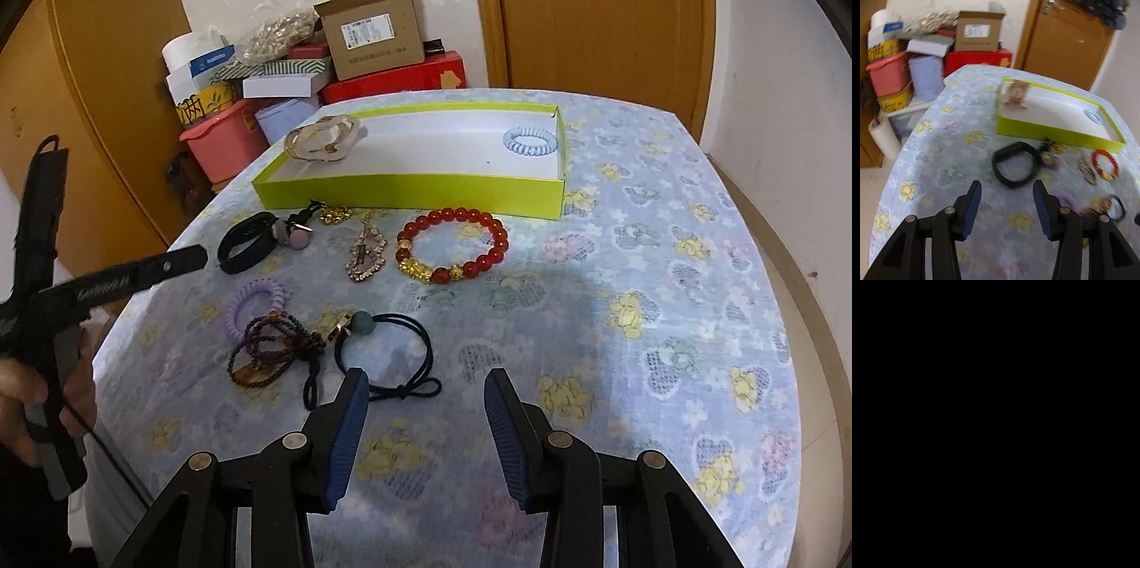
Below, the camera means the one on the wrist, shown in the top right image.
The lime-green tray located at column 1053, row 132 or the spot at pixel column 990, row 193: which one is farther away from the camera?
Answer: The lime-green tray located at column 1053, row 132 sits farther back.
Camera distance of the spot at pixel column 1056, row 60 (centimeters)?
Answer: 91.0 centimeters or so.
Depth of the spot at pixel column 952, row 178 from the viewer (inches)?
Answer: That's 6.0 inches.
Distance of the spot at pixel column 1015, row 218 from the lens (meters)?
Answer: 0.130 meters from the camera.
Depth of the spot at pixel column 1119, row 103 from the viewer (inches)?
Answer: Its depth is about 36.6 inches.
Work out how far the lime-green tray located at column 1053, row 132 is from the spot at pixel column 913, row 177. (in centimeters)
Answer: roughly 20.4 centimeters
